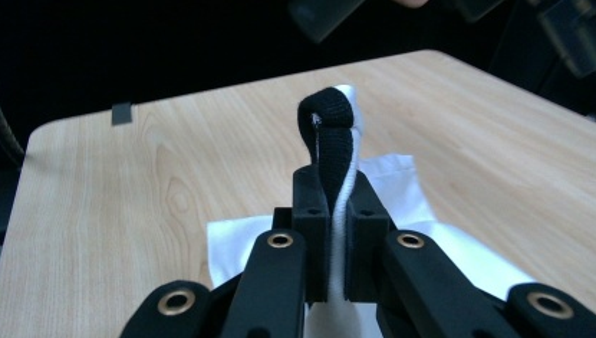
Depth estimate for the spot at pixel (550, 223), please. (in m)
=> 0.254 m
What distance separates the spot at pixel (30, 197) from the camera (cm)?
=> 26.0 cm
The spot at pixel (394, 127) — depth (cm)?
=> 35.8 cm
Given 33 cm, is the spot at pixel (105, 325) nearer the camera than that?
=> Yes
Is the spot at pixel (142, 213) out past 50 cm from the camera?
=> No
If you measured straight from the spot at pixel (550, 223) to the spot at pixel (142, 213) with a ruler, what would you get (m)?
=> 0.331 m
